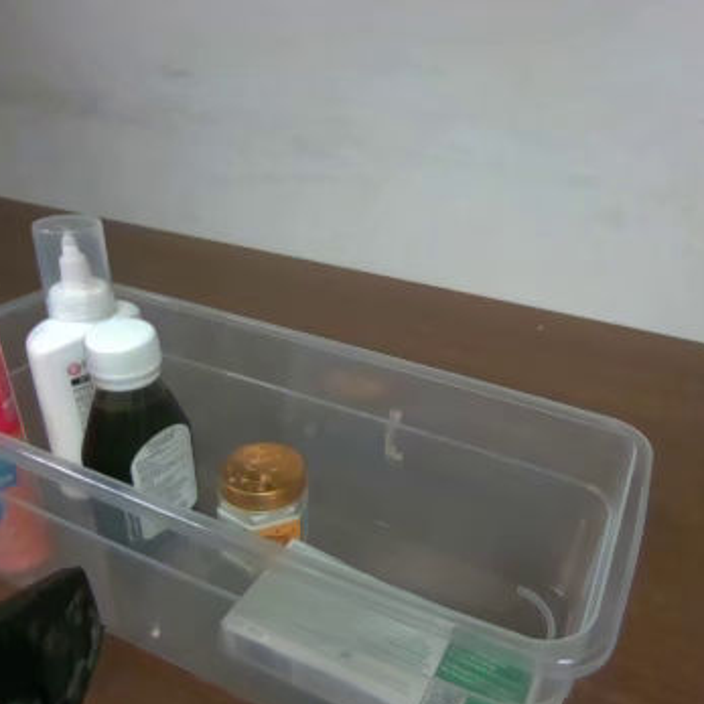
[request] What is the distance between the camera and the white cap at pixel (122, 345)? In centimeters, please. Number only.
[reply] 28.0
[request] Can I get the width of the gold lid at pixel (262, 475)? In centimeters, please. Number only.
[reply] 4.0
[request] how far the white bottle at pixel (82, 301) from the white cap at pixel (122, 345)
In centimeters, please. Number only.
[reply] 5.1
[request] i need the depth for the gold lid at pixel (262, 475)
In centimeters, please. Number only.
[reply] 30.9
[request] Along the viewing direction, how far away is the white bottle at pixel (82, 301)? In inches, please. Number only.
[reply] 12.3
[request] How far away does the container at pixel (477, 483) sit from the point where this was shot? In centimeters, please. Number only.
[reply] 30.6
